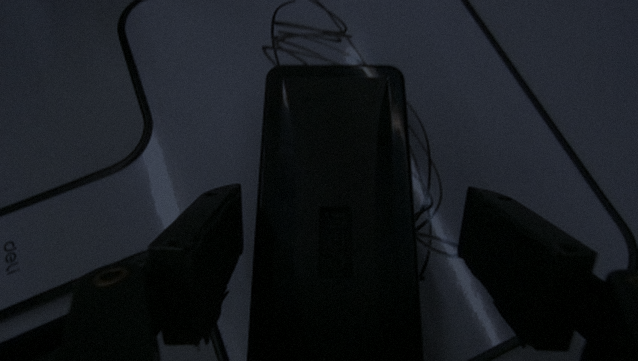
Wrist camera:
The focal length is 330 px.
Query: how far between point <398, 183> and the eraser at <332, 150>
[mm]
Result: 20
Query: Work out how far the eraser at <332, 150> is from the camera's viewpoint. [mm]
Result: 90
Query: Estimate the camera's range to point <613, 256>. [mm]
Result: 127
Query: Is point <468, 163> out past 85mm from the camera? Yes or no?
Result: Yes.
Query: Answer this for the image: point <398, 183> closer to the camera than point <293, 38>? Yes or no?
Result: Yes.
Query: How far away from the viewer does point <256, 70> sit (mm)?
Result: 151
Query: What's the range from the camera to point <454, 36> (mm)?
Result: 157
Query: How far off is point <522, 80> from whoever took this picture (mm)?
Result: 150
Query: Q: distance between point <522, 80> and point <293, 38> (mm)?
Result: 108
